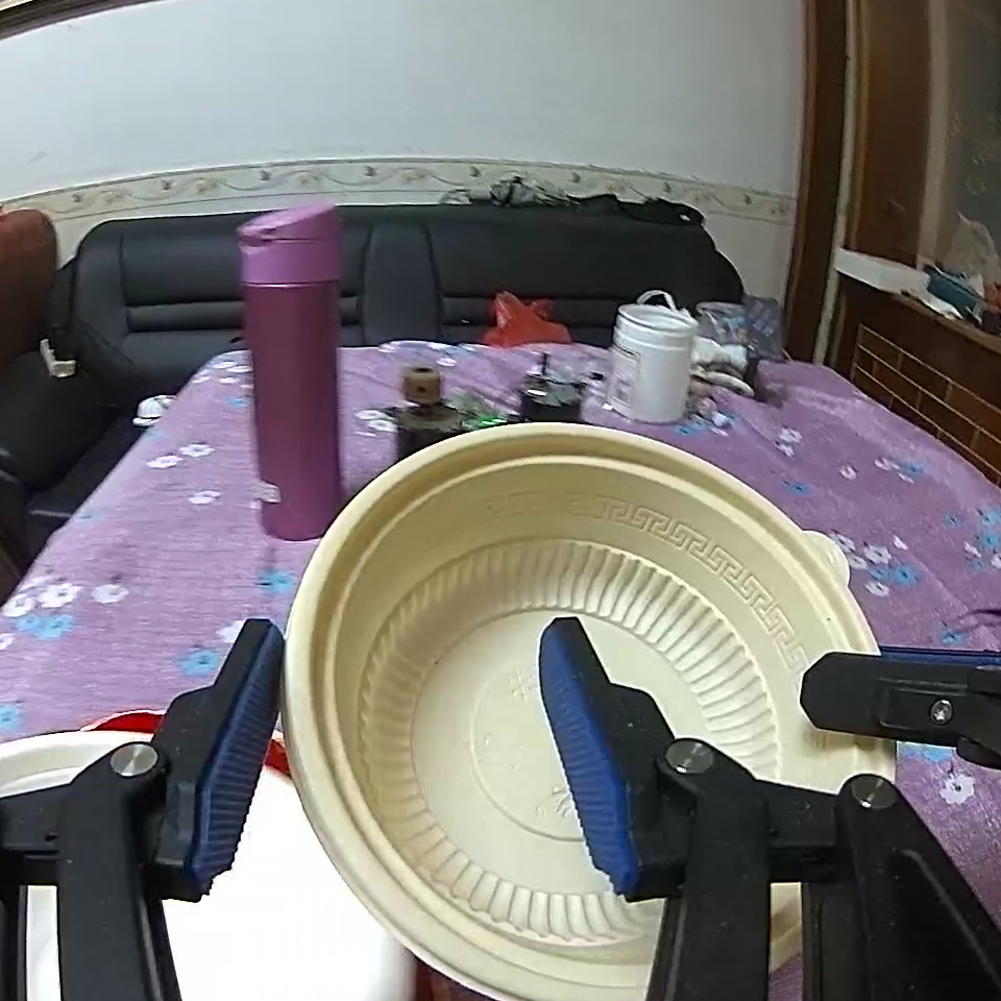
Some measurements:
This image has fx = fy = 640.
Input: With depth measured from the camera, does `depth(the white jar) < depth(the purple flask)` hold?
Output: no
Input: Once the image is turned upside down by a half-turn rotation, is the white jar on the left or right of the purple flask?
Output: left
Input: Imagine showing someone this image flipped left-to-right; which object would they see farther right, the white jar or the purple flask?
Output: the purple flask
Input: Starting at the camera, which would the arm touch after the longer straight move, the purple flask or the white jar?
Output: the white jar
